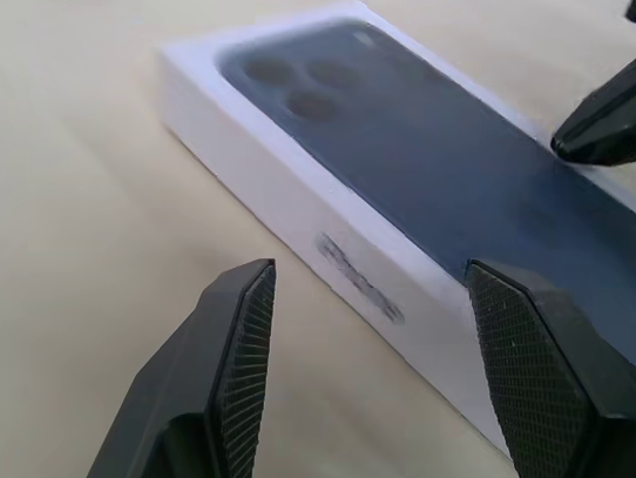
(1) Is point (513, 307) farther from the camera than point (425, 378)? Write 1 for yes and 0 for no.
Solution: 0
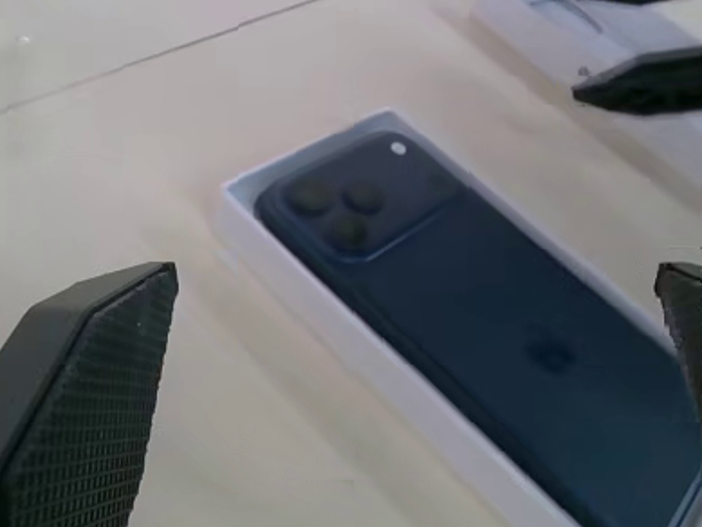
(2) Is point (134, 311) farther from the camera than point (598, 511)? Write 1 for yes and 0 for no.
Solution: 0
